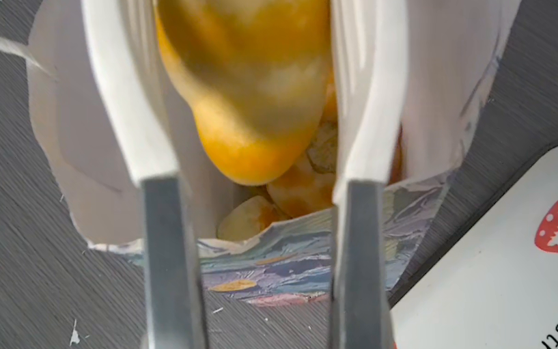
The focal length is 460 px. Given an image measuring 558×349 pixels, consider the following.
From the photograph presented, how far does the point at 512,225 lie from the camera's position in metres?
0.370

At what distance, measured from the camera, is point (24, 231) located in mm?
436

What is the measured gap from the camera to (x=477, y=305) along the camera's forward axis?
358mm

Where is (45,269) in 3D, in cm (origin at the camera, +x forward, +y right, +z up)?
(42.2, -21.4, -8.2)

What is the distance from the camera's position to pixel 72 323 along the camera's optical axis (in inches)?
15.93

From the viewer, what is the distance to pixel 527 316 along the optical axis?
1.150 feet

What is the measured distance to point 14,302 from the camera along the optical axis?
417 mm

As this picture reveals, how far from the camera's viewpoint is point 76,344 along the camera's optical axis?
399 millimetres

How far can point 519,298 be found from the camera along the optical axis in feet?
1.163

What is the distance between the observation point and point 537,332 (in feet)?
1.137
